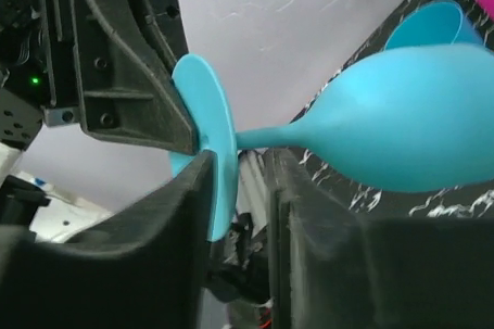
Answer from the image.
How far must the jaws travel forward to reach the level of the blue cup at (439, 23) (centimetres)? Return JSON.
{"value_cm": 24.7}
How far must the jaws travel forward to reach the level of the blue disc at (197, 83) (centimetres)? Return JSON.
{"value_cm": 3.8}
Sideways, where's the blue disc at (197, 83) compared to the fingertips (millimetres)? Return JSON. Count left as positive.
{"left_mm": 19}
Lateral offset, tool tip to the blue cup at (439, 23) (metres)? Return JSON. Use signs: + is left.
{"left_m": -0.184}
